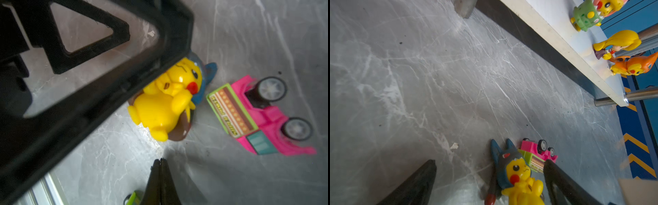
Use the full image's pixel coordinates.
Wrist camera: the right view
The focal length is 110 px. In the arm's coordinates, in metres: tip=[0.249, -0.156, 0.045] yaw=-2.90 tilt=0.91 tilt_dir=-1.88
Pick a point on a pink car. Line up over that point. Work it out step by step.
Pink car: pixel (538, 154)
Where the gripper would land: (470, 159)
Gap right in the picture ≈ 0.077 m
Gap up in the picture ≈ 0.002 m
Picture right, in the arm's axes = (cos(yaw), sin(yaw)) = (cos(-2.90), sin(-2.90)) = (-0.971, -0.239)
Picture up, in the arm's axes = (-sin(yaw), cos(yaw)) = (0.239, -0.971)
Move = gap right · picture right + gap up · picture up = 0.077 · (-0.971, -0.239) + 0.002 · (0.239, -0.971) = (-0.074, -0.020) m
New position = tip + move = (0.249, -0.156) + (-0.074, -0.020) = (0.175, -0.176) m
Length of the move = √((-0.074)² + (-0.020)²) = 0.077 m
Already lined up (within 0.02 m)? 0.077 ≥ 0.02, so no
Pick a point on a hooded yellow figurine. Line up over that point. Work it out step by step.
Hooded yellow figurine: pixel (521, 181)
Where the gripper would land: (470, 159)
Gap right in the picture ≈ 0.034 m
Gap up in the picture ≈ -0.014 m
Picture right, in the arm's axes = (cos(yaw), sin(yaw)) = (cos(-2.90), sin(-2.90)) = (-0.971, -0.239)
Picture up, in the arm's axes = (-sin(yaw), cos(yaw)) = (0.239, -0.971)
Move = gap right · picture right + gap up · picture up = 0.034 · (-0.971, -0.239) + (-0.014) · (0.239, -0.971) = (-0.036, 0.005) m
New position = tip + move = (0.249, -0.156) + (-0.036, 0.005) = (0.213, -0.151) m
Length of the move = √((-0.036)² + 0.005²) = 0.036 m
Already lined up (within 0.02 m)? 0.036 ≥ 0.02, so no
